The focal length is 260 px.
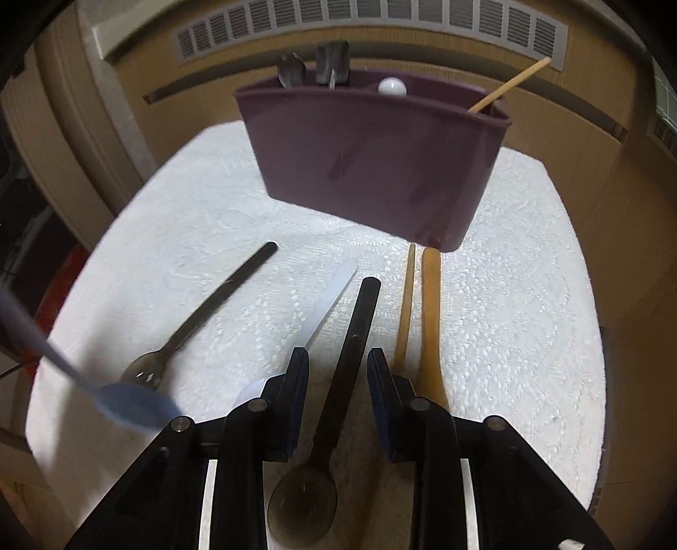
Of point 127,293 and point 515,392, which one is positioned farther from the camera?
point 127,293

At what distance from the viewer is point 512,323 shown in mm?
142

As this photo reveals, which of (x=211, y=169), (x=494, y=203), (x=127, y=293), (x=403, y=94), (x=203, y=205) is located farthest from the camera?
(x=211, y=169)

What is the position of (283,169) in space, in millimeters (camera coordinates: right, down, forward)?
(-42, -92, 186)

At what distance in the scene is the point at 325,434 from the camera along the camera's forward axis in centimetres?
12.0

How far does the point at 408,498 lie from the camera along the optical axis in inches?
3.80

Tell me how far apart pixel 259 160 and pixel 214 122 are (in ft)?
1.028

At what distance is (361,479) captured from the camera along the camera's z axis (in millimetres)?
105

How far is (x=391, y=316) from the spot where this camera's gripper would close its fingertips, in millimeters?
44

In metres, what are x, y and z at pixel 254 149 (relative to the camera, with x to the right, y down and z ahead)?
(-0.067, -0.111, 0.182)

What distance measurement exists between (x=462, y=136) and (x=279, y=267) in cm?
14.2

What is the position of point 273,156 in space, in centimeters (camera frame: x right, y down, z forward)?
(-4.8, -10.0, 17.8)

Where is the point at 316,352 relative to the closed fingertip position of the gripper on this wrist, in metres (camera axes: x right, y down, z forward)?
(-0.013, 0.001, 0.016)

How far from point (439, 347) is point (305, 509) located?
113 mm

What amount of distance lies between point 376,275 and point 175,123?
1.719 feet

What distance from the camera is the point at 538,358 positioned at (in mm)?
127

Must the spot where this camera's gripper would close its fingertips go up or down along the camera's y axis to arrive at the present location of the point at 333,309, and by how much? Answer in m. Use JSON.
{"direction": "up", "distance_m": 0.023}

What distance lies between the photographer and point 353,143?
0.453ft

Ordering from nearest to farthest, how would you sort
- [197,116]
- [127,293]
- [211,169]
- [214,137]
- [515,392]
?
1. [515,392]
2. [127,293]
3. [211,169]
4. [214,137]
5. [197,116]

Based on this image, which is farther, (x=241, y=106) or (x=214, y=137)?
(x=214, y=137)

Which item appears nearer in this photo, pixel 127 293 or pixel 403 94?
pixel 403 94

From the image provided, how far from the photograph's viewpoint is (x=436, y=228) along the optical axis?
161 mm

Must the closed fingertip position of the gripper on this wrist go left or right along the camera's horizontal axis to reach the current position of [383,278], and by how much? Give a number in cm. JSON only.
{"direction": "right", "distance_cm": 3.0}

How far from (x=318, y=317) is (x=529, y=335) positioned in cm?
14.1

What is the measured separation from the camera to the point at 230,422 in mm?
67

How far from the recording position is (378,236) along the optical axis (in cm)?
18.8

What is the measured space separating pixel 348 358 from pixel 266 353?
4.8cm
